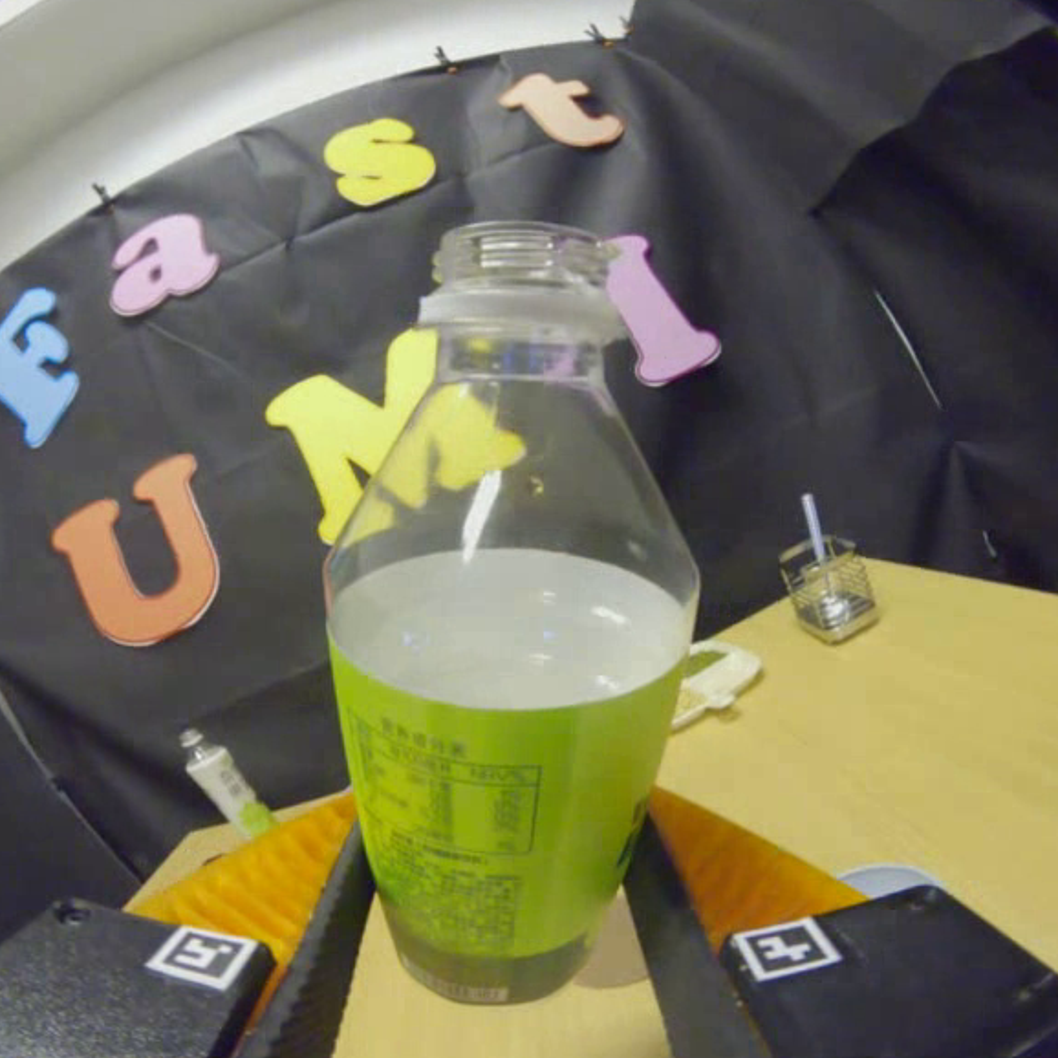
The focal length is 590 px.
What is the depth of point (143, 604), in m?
0.772
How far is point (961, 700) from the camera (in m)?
0.340
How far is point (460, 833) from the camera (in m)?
0.083
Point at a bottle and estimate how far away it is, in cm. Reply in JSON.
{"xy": [506, 573], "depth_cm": 8.0}
